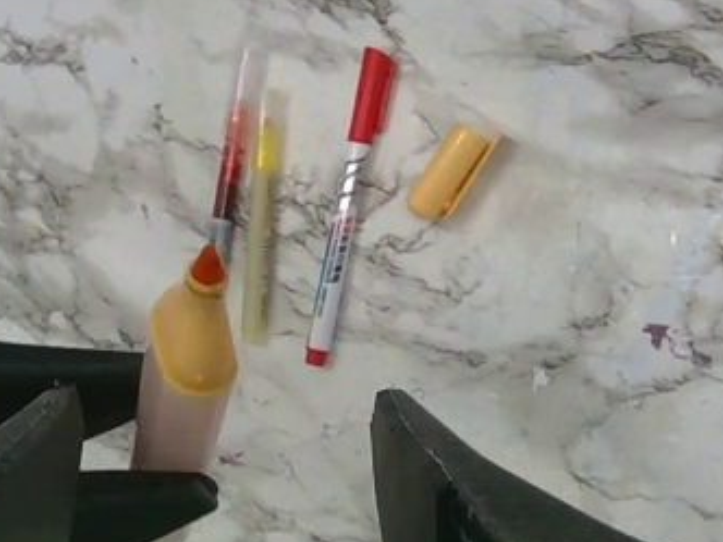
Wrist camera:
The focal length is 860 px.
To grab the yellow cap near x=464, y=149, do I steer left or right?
right
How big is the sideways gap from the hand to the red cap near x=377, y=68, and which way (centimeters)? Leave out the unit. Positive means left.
-5.9
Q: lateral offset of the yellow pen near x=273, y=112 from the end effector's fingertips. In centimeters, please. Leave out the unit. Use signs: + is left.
-1.5
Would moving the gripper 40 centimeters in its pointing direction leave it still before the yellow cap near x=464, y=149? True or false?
False
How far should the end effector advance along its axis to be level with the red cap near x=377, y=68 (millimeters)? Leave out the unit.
232
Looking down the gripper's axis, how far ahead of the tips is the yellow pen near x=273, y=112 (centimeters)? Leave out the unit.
25.1
